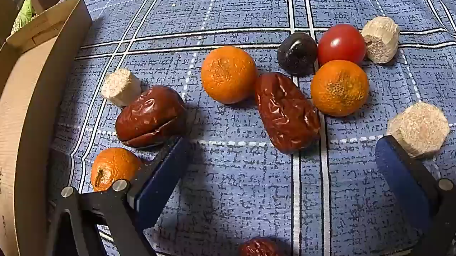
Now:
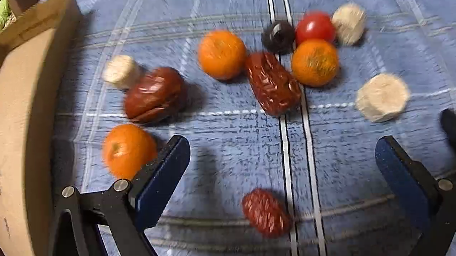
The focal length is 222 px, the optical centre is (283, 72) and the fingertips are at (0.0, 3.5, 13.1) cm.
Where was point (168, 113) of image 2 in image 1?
[162, 139]
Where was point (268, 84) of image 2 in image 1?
[278, 117]
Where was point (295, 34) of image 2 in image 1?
[317, 52]
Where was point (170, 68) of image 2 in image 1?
[167, 88]
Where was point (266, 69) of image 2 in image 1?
[278, 97]
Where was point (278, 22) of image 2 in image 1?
[297, 38]
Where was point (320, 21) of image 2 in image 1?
[347, 37]
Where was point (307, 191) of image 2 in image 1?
[318, 242]
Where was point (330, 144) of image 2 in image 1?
[351, 187]
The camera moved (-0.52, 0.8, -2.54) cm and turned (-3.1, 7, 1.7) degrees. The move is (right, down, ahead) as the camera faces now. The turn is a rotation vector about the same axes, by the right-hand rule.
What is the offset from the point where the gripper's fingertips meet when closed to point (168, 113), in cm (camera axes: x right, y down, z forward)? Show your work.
Match in image 1: (162, 139)
Lens distortion: too large to triangulate
Estimated depth ≈ 12.0 cm
Right of the camera ≈ -7.0 cm
Down from the camera ≈ 2.5 cm
From the fingertips = (right, down, depth) − fingertips = (-7.0, 2.5, 12.0) − (0.0, 3.5, 13.1) = (-7.0, -1.0, -1.1) cm
Between the fingers? no
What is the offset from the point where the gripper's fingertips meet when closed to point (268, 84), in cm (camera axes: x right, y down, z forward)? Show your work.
Match in image 1: (278, 117)
Lens distortion: small
Corrected for the turn = (278, 117) rotated by (3.1, -7, -1.7) degrees = (252, 106)
Disparity in y = 106 − 84 = 22 px
Pixels from centre = 106 − 72 = 34 px
Depth = (focal length × move down − pixels from centre × move ahead) / disparity = (222 × 0.8 − 34 × (-2.54)) / 22 = (177.6 − (-86.36)) / 22 = 263.96 / 22 = 12.0 cm
Right of the camera = (x − centre x) × depth / focal length = (268 − 283) × 12.0 / 222 = -0.8 cm
Down from the camera = (y − centre y) × depth / focal length = (84 − 72) × 12.0 / 222 = 0.6 cm
From the fingertips = (right, down, depth) − fingertips = (-0.8, 0.6, 12.0) − (0.0, 3.5, 13.1) = (-0.8, -2.9, -1.1) cm
Between the fingers? no
